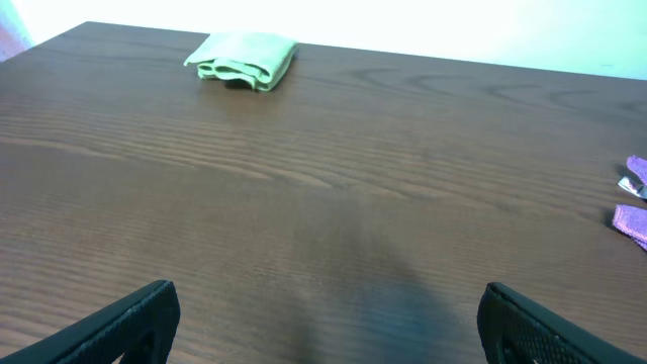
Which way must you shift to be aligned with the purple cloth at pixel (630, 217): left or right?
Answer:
right
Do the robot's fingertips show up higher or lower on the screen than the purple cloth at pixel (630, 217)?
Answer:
lower
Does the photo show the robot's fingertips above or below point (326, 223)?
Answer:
below
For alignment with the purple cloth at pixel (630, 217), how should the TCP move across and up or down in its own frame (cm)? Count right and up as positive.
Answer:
(28.0, -8.8)
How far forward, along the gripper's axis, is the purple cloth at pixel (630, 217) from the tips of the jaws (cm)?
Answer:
18.4
